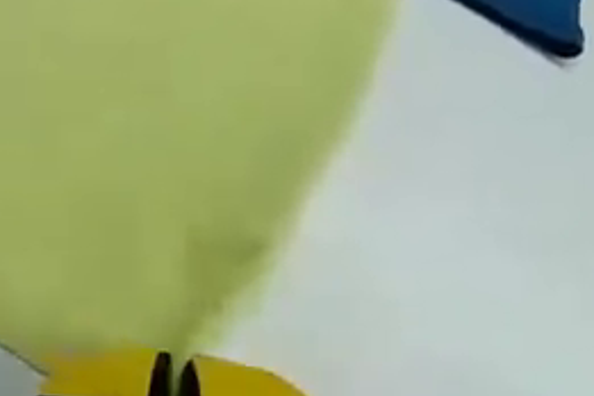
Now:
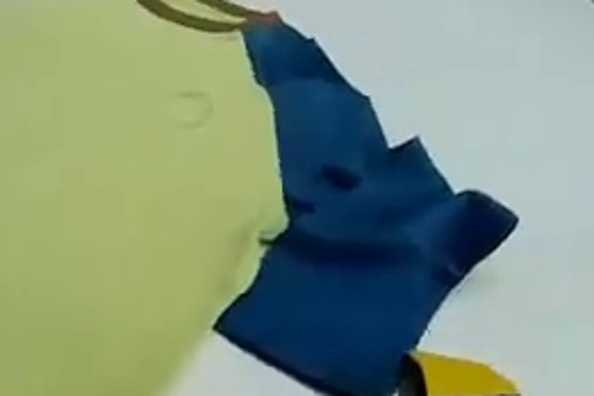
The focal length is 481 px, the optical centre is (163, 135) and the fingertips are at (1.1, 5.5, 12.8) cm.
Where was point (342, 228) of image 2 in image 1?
out of view
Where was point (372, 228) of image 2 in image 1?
out of view
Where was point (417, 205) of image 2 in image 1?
out of view
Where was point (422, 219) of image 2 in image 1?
out of view
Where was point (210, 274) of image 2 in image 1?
out of view
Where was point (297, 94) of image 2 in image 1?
out of view
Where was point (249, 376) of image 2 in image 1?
[454, 20]
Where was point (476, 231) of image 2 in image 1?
out of view
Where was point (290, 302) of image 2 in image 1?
out of view
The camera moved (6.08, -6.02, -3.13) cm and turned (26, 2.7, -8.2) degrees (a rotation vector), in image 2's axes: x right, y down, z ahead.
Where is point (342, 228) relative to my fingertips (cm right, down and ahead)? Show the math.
Same point in image 1: out of view, so can't triangulate
Estimated depth ~ 23.7 cm
Right of the camera ~ 9.4 cm
Down from the camera ~ 4.9 cm
Offset = (right, down, depth) - fingertips = (9.4, 4.9, 23.7) - (1.1, 5.5, 12.8) = (8.3, -0.6, 10.9) cm
Between the fingers? no
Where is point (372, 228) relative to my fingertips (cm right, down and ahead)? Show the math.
Same point in image 1: out of view, so can't triangulate
Estimated depth ~ 23.5 cm
Right of the camera ~ 11.1 cm
Down from the camera ~ 4.9 cm
Offset = (right, down, depth) - fingertips = (11.1, 4.9, 23.5) - (1.1, 5.5, 12.8) = (10.0, -0.6, 10.7) cm
Between the fingers? no
